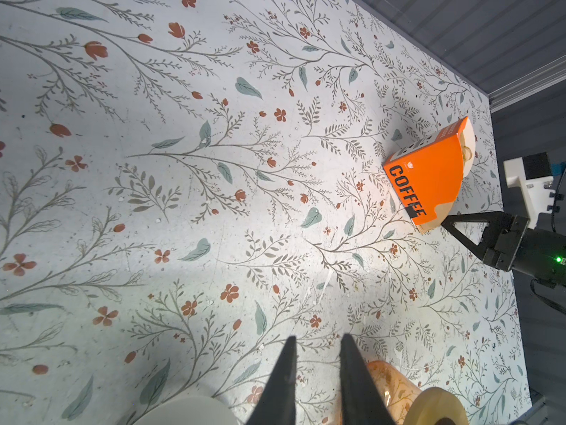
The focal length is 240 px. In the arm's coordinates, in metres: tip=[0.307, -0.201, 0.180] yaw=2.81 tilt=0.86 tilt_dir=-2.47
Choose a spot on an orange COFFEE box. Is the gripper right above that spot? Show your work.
Orange COFFEE box: pixel (425, 170)
Where the gripper would land: (225, 304)
Gap right in the image ≈ 0.243 m
Gap up in the image ≈ 0.158 m
Image right, in the arm's axes = (cos(yaw), sin(yaw)) = (cos(2.81), sin(2.81)) = (-0.946, 0.326)
Image up, in the arm's axes = (-sin(yaw), cos(yaw)) = (-0.326, -0.946)
Move = gap right × image right + gap up × image up = 0.243 × (-0.946, 0.326) + 0.158 × (-0.326, -0.946) = (-0.281, -0.070) m
Goal = tip + move = (0.307, -0.201) + (-0.281, -0.070) = (0.026, -0.271) m
Distance to move = √((-0.281)² + (-0.070)²) = 0.290 m
Lined up (within 0.02 m)? 0.290 ≥ 0.02, so no
